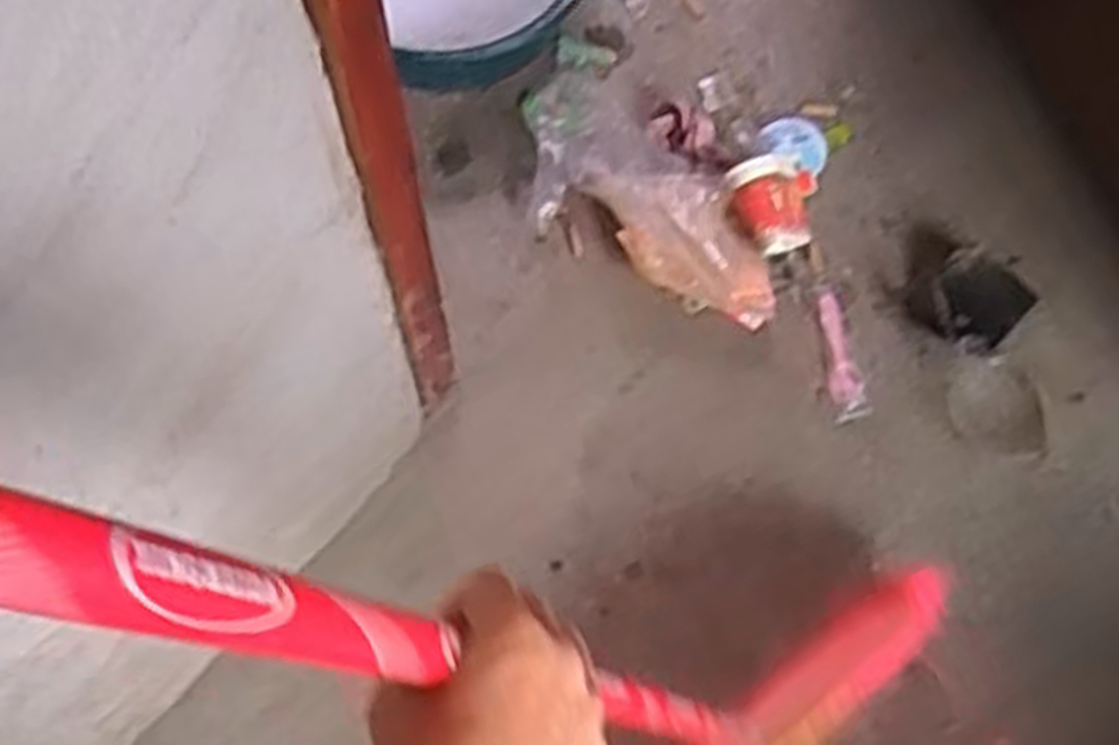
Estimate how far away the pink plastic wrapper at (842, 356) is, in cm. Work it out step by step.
Opposite edges: (816, 290), (856, 419)
True span ≈ 12.4 cm
Apparent span = √((856 − 816)² + (419 − 290)²) = 135 px
Focal length ≈ 1270 px
Distance from the camera = focal length × true span / apparent span = 1270 × 12.4 / 135 = 116.7 cm
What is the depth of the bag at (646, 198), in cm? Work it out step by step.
Opposite edges: (524, 98), (772, 316)
True span ≈ 31.3 cm
Apparent span = √((772 − 524)² + (316 − 98)²) = 330 px
Distance from the camera = focal length × true span / apparent span = 1270 × 31.3 / 330 = 120.5 cm
